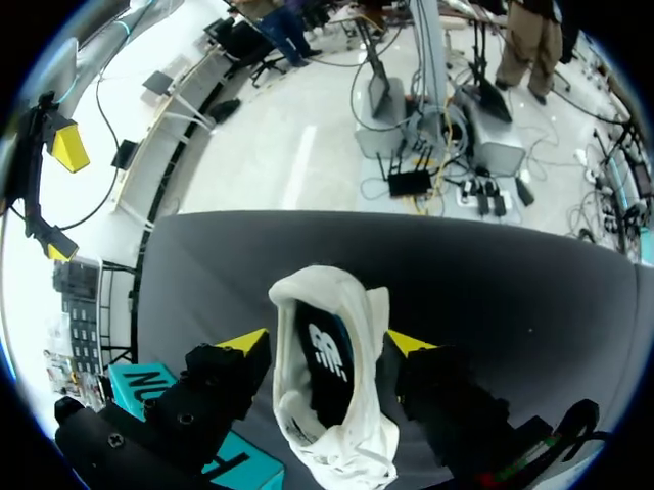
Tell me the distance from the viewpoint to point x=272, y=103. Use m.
1.685 m
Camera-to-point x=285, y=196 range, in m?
1.306 m
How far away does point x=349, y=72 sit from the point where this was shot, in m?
1.410 m
